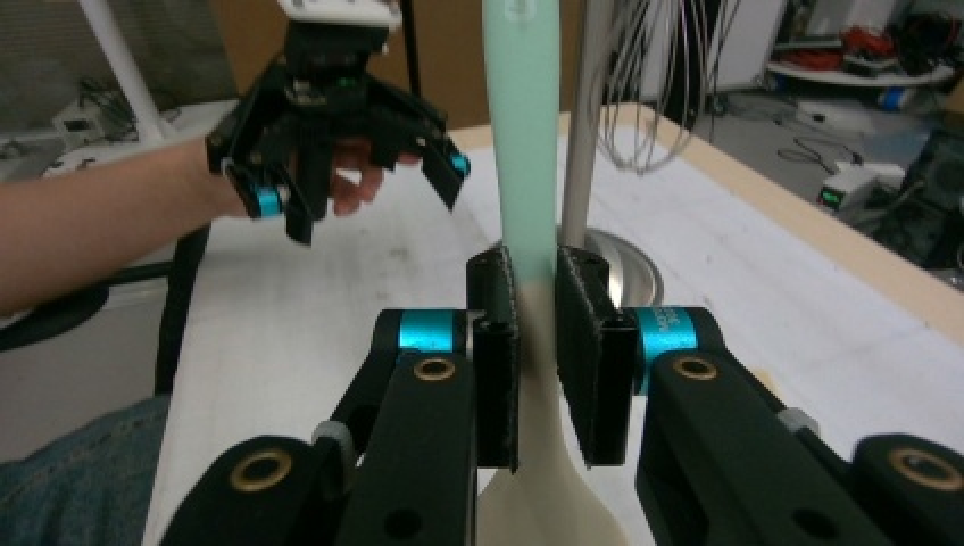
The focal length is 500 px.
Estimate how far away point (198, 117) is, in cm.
222.2
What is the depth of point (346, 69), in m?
0.293
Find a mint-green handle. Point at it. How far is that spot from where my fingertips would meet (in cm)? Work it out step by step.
Where the fingertips would meet: at (520, 300), depth ≈ 11.2 cm
Mint-green handle: at (530, 214), depth ≈ 9.4 cm
Forward = object depth − fingertip depth = 9.4 − 11.2 = -1.8 cm
Right of the fingertips ≈ 0.0 cm
Down from the fingertips ≈ -1.7 cm
Distance = √(forward² + right² + down²) = √((-1.8)² + 0.0² + (-1.7)²) = 2.5 cm
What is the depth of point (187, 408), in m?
0.312
